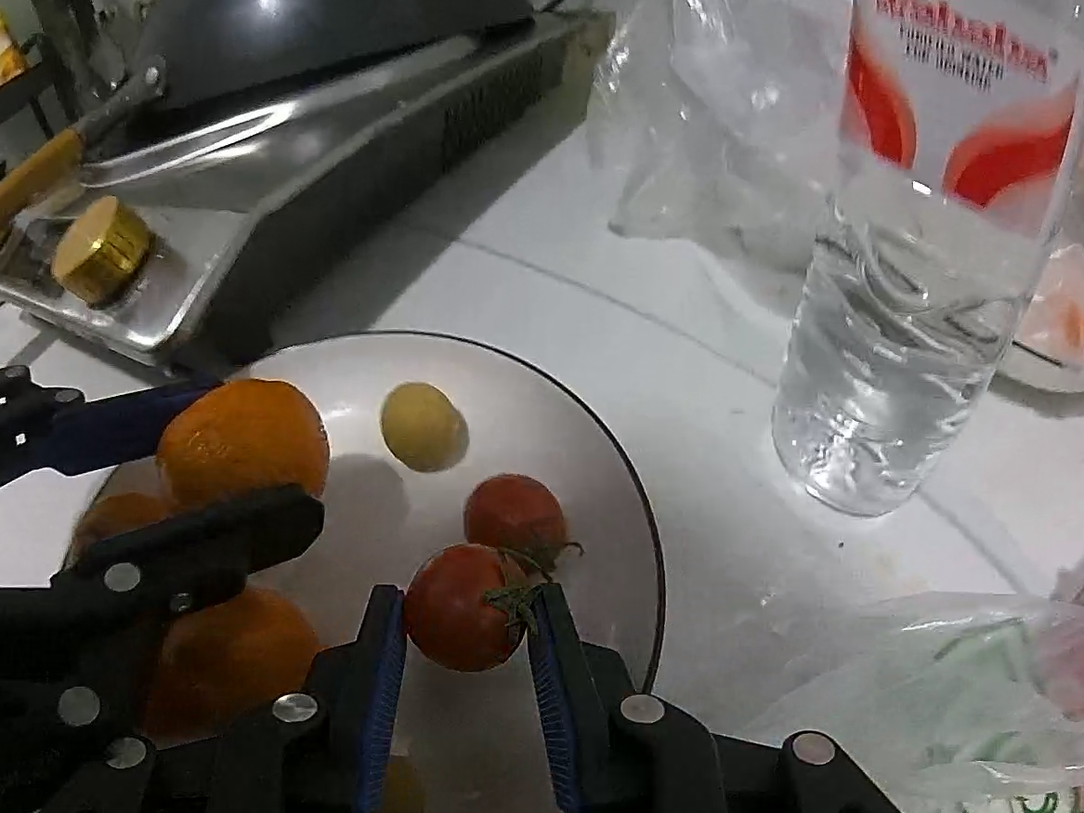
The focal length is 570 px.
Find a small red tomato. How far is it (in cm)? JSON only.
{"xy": [454, 623], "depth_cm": 10.8}
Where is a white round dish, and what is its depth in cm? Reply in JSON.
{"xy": [470, 728], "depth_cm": 13.0}
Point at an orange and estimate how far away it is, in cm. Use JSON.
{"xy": [248, 435], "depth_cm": 12.3}
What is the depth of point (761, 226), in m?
0.218
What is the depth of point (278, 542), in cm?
11.9
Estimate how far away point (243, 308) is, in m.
0.205
